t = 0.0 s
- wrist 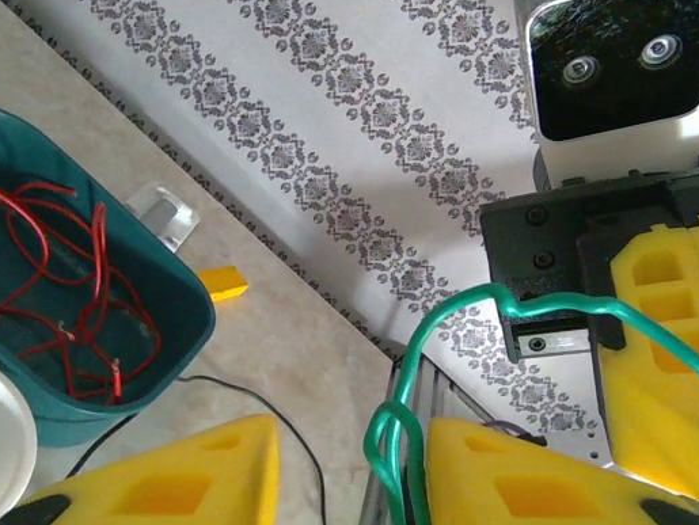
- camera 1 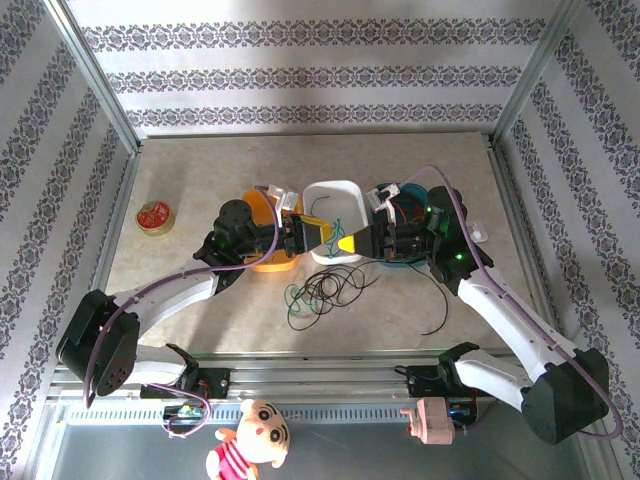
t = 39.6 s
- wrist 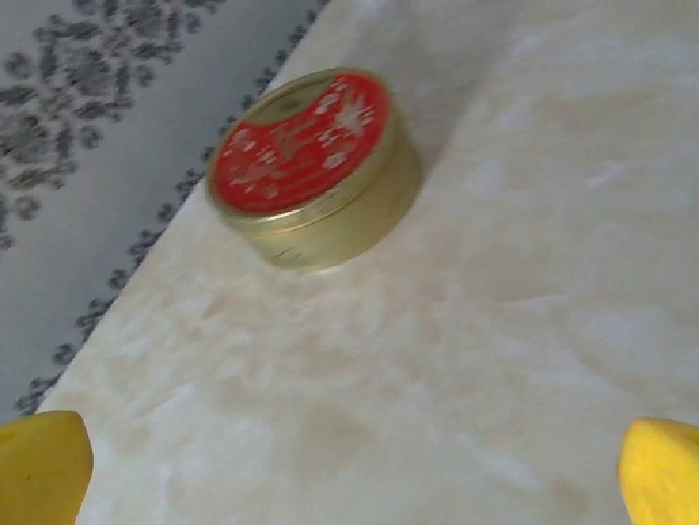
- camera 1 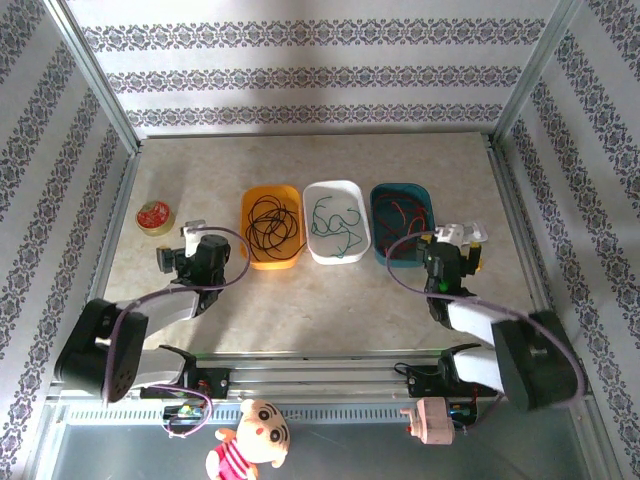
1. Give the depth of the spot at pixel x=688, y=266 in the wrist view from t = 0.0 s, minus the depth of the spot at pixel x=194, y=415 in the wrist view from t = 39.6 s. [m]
-0.101 m.
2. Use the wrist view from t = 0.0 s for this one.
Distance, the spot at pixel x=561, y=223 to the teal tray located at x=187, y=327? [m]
~0.320 m.
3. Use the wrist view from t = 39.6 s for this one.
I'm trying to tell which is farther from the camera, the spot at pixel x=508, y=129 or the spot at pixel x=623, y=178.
The spot at pixel x=508, y=129.
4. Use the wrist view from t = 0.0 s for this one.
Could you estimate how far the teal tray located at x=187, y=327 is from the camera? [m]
~0.411 m.
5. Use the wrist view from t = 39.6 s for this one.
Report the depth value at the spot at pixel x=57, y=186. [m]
~0.325 m.
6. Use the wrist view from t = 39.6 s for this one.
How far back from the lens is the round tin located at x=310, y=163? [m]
~0.230 m.
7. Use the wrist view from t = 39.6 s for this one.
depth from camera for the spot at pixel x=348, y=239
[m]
~0.232 m.
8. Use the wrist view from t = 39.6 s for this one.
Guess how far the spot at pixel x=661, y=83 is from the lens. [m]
~0.228 m.
